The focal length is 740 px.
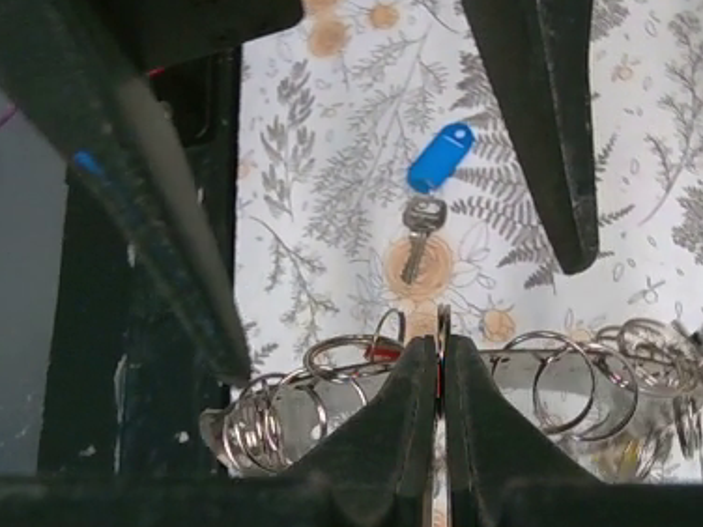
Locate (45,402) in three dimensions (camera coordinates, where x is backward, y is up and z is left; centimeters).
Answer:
(-47.1, -8.4, 18.3)

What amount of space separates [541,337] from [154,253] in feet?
0.87

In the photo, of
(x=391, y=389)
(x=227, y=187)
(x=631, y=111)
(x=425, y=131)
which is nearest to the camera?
(x=391, y=389)

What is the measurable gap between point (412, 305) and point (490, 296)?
0.04 meters

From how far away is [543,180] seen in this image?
14.4 cm

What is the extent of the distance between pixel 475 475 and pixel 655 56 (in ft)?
1.24

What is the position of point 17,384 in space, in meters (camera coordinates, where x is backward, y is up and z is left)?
(-0.485, -0.075, 0.205)

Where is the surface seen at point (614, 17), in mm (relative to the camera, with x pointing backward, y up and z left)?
(-411, 144, -153)

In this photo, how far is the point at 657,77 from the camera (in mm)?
389

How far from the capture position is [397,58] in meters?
0.46

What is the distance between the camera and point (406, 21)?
0.47 metres

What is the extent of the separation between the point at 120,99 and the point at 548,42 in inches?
2.83

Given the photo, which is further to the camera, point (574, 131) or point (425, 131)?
point (425, 131)

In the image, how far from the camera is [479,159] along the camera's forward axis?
1.359 ft

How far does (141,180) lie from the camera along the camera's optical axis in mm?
125

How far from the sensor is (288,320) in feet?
1.40

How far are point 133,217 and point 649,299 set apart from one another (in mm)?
293

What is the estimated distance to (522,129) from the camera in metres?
0.15

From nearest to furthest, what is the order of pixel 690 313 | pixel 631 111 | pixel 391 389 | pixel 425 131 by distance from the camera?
pixel 391 389
pixel 690 313
pixel 631 111
pixel 425 131

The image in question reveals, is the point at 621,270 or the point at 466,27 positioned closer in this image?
the point at 621,270

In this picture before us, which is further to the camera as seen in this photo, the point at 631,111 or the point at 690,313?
the point at 631,111

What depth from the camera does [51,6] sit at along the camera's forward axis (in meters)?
0.11

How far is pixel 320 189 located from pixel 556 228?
31.0 cm
